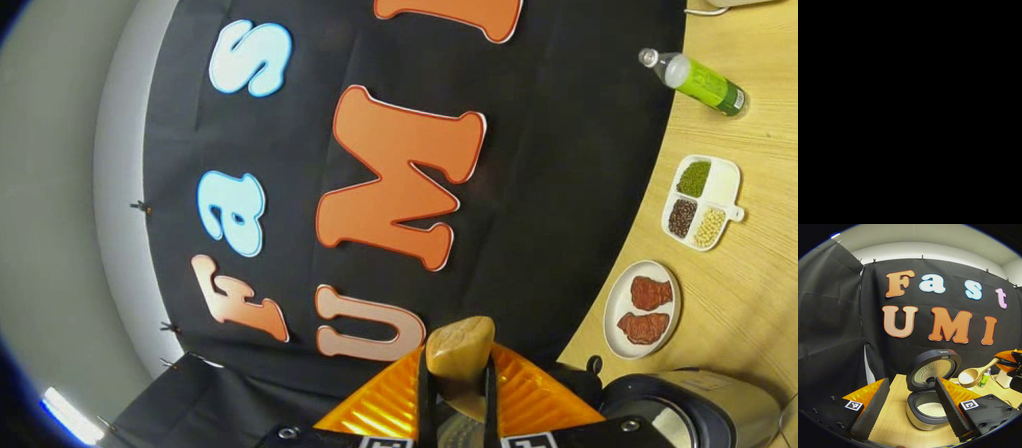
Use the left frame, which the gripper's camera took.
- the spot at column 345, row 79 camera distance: 0.612 m
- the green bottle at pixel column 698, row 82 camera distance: 0.279 m
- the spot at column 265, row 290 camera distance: 0.847 m
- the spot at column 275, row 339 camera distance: 0.925 m
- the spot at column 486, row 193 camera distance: 0.653 m
